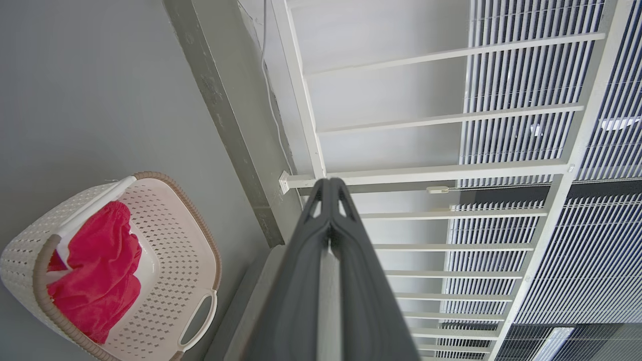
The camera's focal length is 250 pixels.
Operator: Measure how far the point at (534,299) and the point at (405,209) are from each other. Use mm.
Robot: ~831 mm
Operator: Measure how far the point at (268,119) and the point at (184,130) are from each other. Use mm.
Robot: ~341 mm
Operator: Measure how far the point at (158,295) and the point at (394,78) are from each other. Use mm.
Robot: ~956 mm
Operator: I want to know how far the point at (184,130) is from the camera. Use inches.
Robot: Roughly 23.9 in from the viewpoint.
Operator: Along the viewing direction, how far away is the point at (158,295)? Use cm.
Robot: Approximately 46.7 cm.
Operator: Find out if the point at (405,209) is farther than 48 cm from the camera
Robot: Yes
